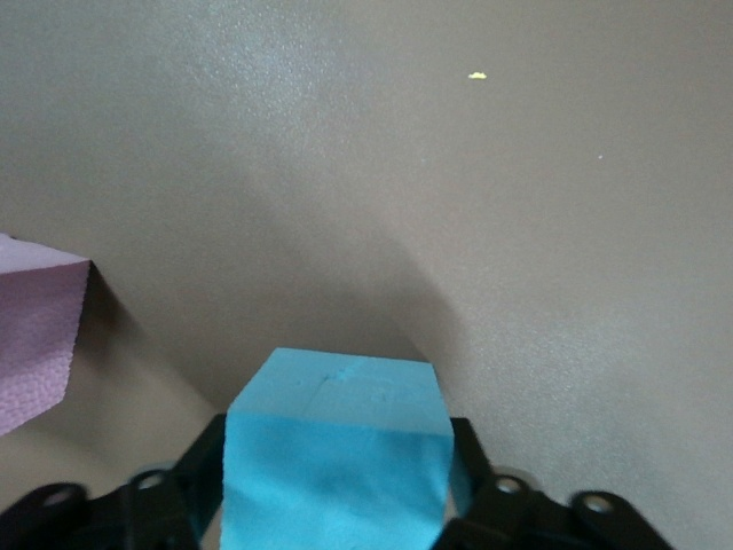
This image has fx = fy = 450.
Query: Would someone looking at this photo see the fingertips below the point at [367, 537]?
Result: no
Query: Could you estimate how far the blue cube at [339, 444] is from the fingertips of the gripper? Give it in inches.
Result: 2.1 inches
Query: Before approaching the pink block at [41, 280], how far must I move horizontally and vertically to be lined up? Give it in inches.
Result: 3.9 inches left / 2.5 inches up
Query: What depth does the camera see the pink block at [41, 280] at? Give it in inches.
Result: 5.8 inches
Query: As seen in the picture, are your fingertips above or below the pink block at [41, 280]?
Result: below
